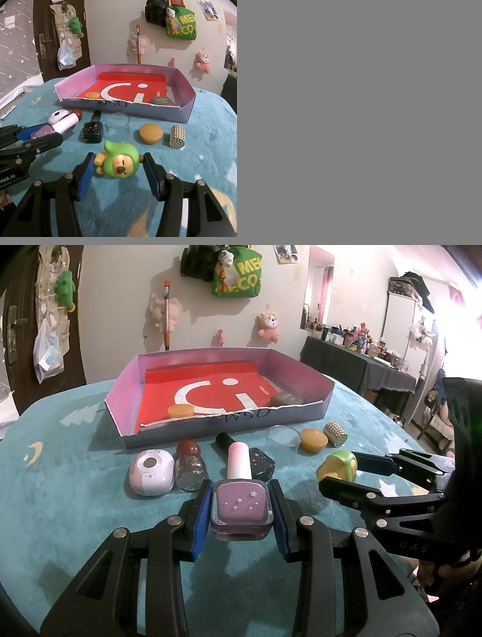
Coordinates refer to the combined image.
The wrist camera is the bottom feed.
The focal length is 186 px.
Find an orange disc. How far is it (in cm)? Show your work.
Position in the image: (180, 410)
Endpoints: (167, 411), (194, 411)
Apparent size = 194 - 167 = 27 px
Physical size ≈ 3.6 cm
Distance = focal length × physical size / apparent size = 186 × 3.6 / 27 = 24.8 cm
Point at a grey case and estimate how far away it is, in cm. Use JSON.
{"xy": [286, 398], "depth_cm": 29.3}
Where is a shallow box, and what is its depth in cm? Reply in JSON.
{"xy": [226, 423], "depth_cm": 21.8}
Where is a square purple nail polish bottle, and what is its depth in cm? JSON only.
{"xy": [242, 510], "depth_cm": 9.6}
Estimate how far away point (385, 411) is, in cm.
162.2
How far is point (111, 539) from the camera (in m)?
0.06
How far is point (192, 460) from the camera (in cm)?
16.4
